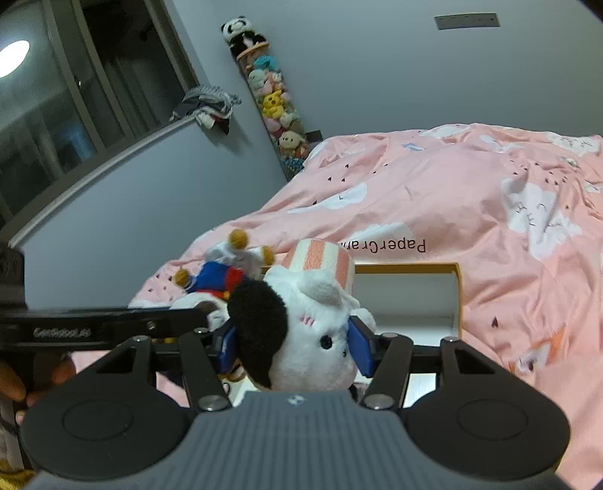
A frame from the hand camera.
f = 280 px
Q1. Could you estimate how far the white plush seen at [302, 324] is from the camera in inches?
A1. The white plush seen at [302, 324] is at a depth of 4.8 inches.

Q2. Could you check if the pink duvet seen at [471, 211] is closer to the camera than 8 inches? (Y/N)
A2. N

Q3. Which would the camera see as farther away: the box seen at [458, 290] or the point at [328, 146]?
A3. Checking the box seen at [458, 290] against the point at [328, 146], the farther from the camera turns out to be the point at [328, 146].

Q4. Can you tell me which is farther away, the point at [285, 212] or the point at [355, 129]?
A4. From the camera's viewpoint, the farther of the point at [285, 212] and the point at [355, 129] is the point at [355, 129].

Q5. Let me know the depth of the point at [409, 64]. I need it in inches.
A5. Judging by eye, the point at [409, 64] is 55.2 inches from the camera.

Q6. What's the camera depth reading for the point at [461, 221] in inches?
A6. The distance from the camera to the point at [461, 221] is 16.3 inches.

